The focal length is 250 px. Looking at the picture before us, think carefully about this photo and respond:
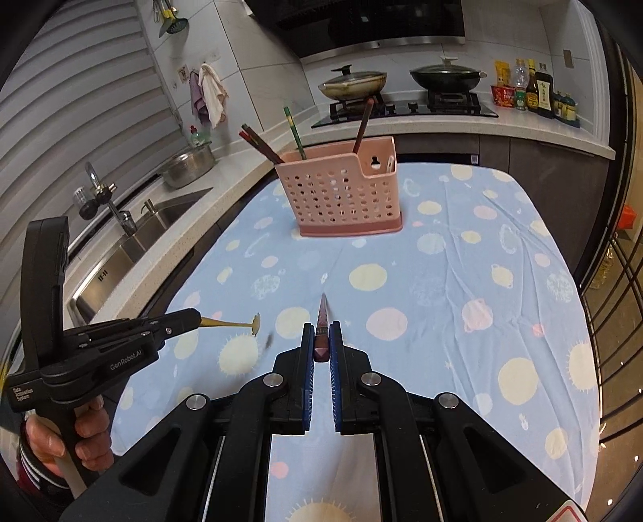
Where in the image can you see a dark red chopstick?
(322,322)

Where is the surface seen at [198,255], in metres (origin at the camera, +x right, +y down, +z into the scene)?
(-0.291, -0.035, 0.532)

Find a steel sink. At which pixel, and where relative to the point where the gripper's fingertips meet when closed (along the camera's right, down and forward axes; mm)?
(133,236), offset (-706, -160, 595)

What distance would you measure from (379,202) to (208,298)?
321mm

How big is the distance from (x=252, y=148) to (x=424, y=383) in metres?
1.03

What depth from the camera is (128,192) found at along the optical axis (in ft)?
2.59

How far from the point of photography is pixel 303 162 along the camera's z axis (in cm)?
33.4

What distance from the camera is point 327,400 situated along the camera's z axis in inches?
9.15

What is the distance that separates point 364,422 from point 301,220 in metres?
0.39

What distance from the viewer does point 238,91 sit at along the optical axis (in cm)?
76.8

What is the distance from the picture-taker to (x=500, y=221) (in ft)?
1.12

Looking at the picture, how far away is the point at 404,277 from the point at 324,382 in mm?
169

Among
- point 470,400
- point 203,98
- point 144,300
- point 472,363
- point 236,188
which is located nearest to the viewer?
point 470,400

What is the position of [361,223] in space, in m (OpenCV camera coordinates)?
(0.063, -0.076, 0.394)

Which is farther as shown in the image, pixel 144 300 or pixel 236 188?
pixel 236 188

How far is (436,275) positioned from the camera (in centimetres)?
30.6

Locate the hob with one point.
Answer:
[406, 106]

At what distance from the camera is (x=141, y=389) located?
28.7cm

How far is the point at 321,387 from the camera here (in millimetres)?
245

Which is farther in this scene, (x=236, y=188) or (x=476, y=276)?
(x=236, y=188)
